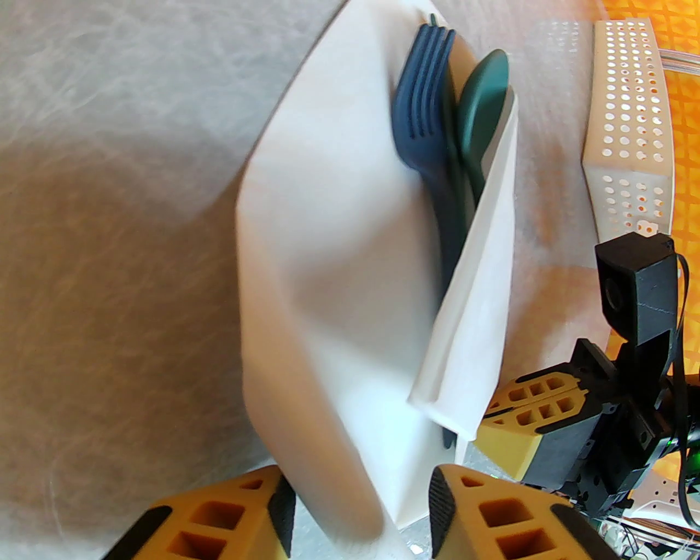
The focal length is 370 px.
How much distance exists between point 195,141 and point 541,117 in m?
0.189

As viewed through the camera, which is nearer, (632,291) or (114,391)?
(114,391)

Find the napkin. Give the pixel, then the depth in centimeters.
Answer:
[328,246], 9.7 centimeters

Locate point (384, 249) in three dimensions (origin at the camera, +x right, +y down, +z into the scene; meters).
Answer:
(0.010, -0.013, 0.111)

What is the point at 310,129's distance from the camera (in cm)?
8.5

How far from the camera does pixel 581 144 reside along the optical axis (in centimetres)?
23.2

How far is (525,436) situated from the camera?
0.151 m

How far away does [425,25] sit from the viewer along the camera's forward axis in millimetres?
94

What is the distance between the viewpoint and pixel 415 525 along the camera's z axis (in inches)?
7.29

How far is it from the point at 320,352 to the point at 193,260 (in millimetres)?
44

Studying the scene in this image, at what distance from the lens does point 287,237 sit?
0.089 metres

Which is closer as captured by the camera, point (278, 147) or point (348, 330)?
point (278, 147)

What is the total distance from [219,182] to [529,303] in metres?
0.191

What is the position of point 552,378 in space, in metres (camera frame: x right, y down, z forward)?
(0.113, 0.049, 0.179)

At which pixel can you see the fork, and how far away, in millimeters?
[424, 109], 101 millimeters

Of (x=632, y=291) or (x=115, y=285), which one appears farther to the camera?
(x=632, y=291)

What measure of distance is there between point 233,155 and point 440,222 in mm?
75

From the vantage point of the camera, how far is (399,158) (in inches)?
4.20

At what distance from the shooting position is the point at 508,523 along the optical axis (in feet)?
0.220
